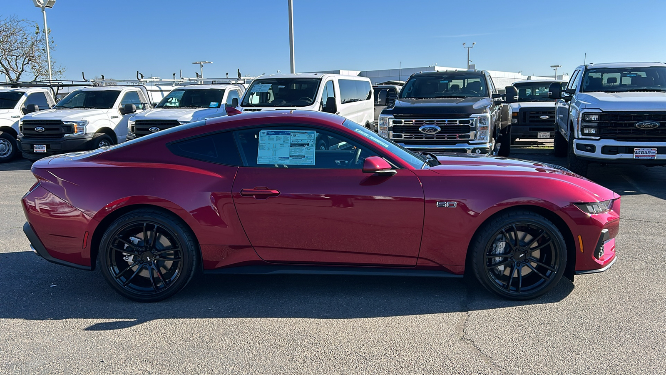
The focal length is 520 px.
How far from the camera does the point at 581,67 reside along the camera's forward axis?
36.3 feet

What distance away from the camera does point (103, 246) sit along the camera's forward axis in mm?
4137

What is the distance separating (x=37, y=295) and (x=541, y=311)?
409cm

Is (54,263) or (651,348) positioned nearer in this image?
(651,348)

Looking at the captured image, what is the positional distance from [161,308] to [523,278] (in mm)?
2885

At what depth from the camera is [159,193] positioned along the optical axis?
13.4 feet

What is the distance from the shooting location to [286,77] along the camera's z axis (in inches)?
469

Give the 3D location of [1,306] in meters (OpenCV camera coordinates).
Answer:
(-2.63, 0.95, 4.16)

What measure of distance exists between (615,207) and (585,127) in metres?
5.47

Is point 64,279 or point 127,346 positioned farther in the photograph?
point 64,279

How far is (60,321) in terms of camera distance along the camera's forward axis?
12.8ft

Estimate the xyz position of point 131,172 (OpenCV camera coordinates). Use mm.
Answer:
(-1607, -121, 4172)

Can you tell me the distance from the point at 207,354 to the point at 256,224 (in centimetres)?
109

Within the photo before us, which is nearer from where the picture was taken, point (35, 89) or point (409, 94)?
point (409, 94)

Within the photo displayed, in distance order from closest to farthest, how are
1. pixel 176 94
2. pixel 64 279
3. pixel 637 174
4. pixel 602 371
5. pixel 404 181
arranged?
pixel 602 371
pixel 404 181
pixel 64 279
pixel 637 174
pixel 176 94

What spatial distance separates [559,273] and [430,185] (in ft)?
4.03

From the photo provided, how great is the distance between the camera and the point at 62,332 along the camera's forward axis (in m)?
3.71

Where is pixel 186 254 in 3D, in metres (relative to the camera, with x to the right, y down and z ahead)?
(-1.16, 0.53, 4.13)

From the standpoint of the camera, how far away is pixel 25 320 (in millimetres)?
3914

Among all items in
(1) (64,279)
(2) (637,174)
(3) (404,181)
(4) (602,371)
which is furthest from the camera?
(2) (637,174)

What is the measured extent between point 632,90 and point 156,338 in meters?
9.63

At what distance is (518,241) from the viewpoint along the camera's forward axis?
4062mm

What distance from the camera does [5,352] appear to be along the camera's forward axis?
3.44m
